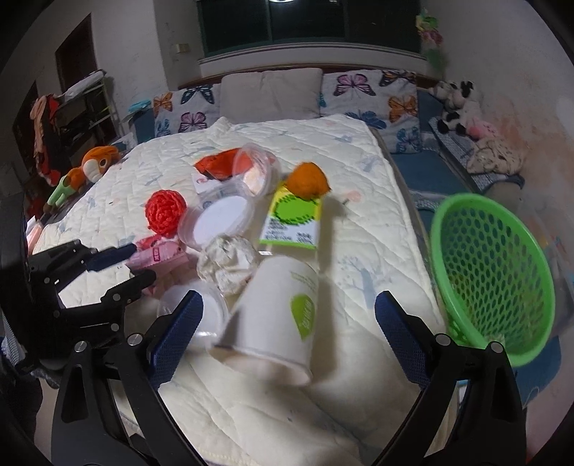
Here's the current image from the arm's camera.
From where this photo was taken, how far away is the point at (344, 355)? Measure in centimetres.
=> 15.5 cm
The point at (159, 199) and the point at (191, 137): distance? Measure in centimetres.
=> 41.7 cm
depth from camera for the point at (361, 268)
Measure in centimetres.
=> 21.2 cm
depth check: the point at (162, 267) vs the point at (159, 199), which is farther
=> The point at (159, 199)
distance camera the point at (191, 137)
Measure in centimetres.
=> 55.9 cm
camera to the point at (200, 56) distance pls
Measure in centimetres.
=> 149.9 cm
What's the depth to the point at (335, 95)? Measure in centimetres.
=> 97.4 cm
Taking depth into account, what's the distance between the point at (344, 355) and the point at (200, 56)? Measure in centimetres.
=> 241.5 cm
